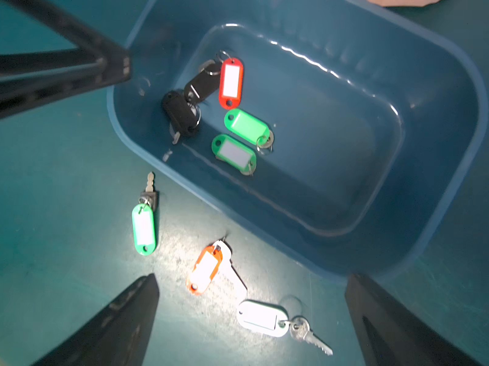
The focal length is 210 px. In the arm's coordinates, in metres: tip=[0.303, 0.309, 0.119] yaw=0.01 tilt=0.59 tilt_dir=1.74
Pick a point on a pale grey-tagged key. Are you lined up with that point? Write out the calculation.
Pale grey-tagged key: pixel (300, 331)
Going straight down, the gripper lands at: (263, 247)
Gap right in the image ≈ 0.033 m
Gap up in the image ≈ -0.070 m
Image right, in the arm's axes = (cos(yaw), sin(yaw)) = (cos(0.01), sin(0.01)) = (1.000, 0.010)
Image up, in the arm's axes = (-sin(yaw), cos(yaw)) = (-0.010, 1.000)
Move = gap right · image right + gap up · image up = 0.033 · (1.000, 0.010) + (-0.070) · (-0.010, 1.000) = (0.034, -0.070) m
New position = tip + move = (0.303, 0.309) + (0.034, -0.070) = (0.337, 0.239) m
Length of the move = √(0.034² + (-0.070)²) = 0.078 m
Lined up (within 0.02 m)? 0.078 ≥ 0.02, so no
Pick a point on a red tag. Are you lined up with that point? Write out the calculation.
Red tag: pixel (233, 67)
Going straight down, the gripper lands at: (263, 247)
Gap right in the image ≈ -0.030 m
Gap up in the image ≈ 0.164 m
Image right, in the arm's axes = (cos(yaw), sin(yaw)) = (cos(0.01), sin(0.01)) = (1.000, 0.010)
Image up, in the arm's axes = (-sin(yaw), cos(yaw)) = (-0.010, 1.000)
Move = gap right · image right + gap up · image up = -0.030 · (1.000, 0.010) + 0.164 · (-0.010, 1.000) = (-0.032, 0.164) m
New position = tip + move = (0.303, 0.309) + (-0.032, 0.164) = (0.271, 0.473) m
Length of the move = √((-0.032)² + 0.164²) = 0.167 m
Lined up (within 0.02 m)? 0.167 ≥ 0.02, so no
